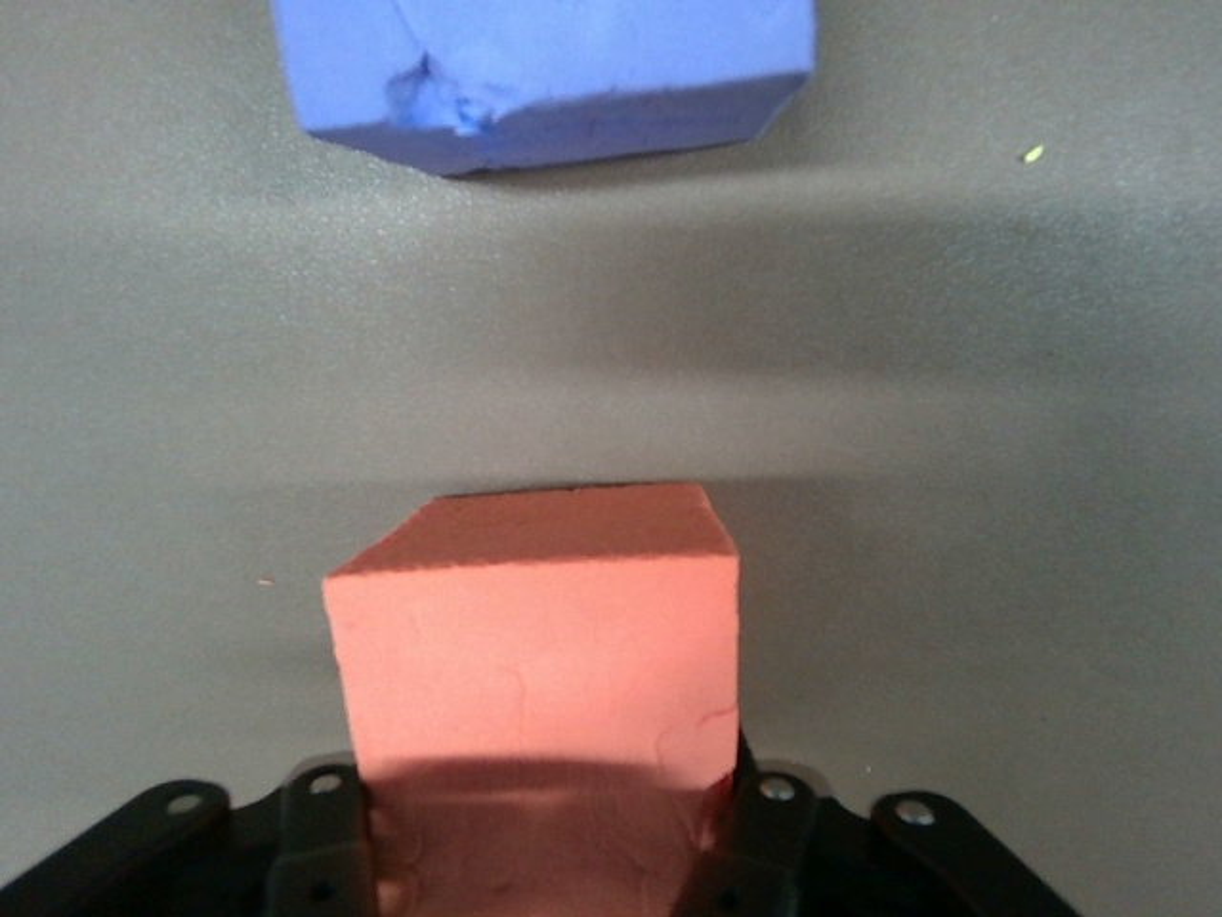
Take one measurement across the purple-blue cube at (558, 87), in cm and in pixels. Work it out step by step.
Real size ≈ 6.2 cm
Endpoints: (289, 87), (800, 87)
Size in the image = 800 - 289 = 511 px
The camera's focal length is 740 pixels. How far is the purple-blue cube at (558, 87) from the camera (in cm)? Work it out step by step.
Depth = focal length × real size / size in the image = 740 × 6.2 / 511 = 9.0 cm
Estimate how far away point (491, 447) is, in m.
0.16
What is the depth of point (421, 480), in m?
0.16
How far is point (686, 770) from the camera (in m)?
0.12
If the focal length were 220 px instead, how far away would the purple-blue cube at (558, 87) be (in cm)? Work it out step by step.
Depth = focal length × real size / size in the image = 220 × 6.2 / 511 = 2.7 cm
